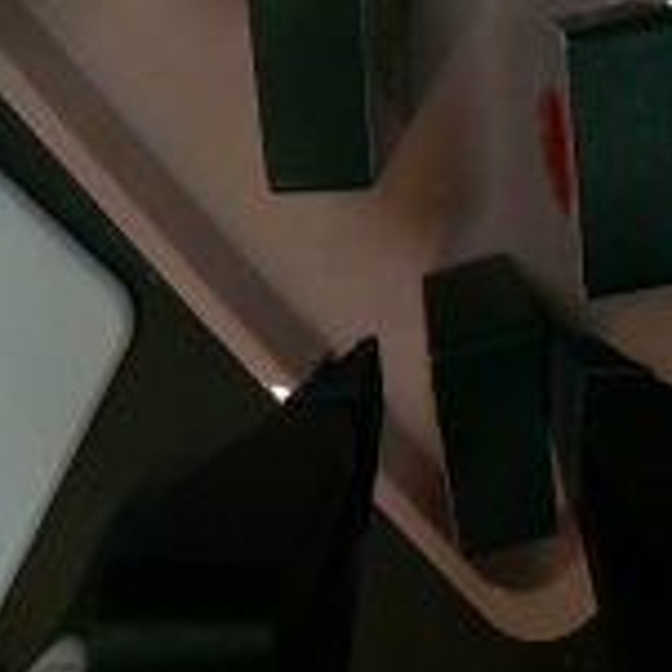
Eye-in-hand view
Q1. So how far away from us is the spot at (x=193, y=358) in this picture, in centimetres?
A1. 18.6 centimetres

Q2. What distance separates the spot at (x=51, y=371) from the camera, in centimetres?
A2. 19.4 centimetres

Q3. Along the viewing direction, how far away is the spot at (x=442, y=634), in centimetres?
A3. 19.3 centimetres

